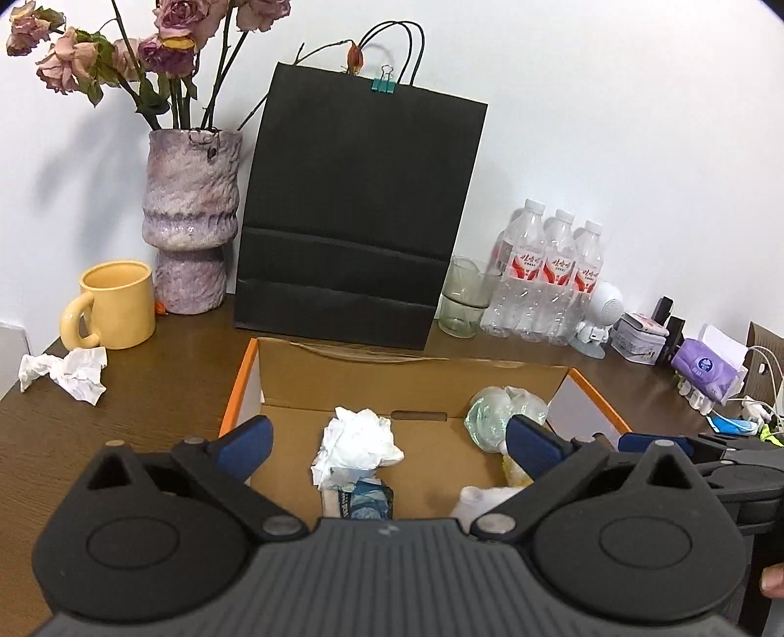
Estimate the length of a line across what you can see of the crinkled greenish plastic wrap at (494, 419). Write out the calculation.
Physical size ~ 6.9 cm
Edge pixels: (471, 439), (529, 392)
Size in pixels = sqrt((529 - 471)**2 + (439 - 392)**2) = 75 px
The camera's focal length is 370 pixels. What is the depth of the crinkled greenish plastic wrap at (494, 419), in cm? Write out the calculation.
Depth = focal length * physical size / size in pixels = 370 * 6.9 / 75 = 34.0 cm
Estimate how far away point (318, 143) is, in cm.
36.5
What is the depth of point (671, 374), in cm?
60.6
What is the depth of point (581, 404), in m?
0.340
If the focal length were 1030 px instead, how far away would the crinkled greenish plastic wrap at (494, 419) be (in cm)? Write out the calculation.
Depth = focal length * physical size / size in pixels = 1030 * 6.9 / 75 = 94.8 cm
